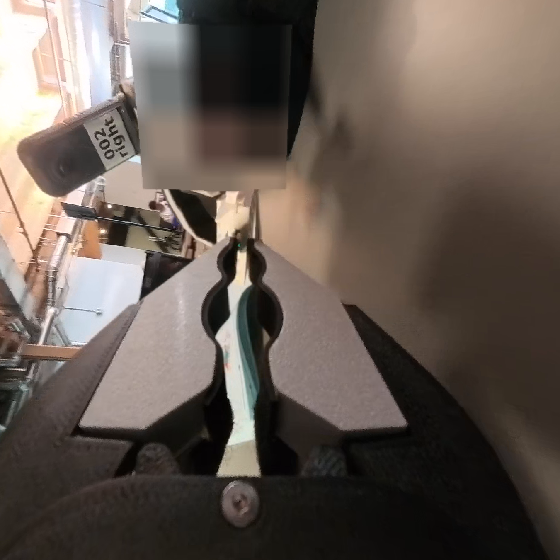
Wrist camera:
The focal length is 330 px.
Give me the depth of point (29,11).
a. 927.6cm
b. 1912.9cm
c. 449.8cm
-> c.
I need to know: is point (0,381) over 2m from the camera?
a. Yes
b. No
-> a.
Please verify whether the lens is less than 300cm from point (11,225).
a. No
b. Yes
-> a.
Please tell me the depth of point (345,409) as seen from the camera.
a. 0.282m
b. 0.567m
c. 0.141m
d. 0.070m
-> d.
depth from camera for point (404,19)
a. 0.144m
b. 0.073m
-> a.
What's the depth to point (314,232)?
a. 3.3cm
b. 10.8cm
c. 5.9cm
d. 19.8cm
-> d.
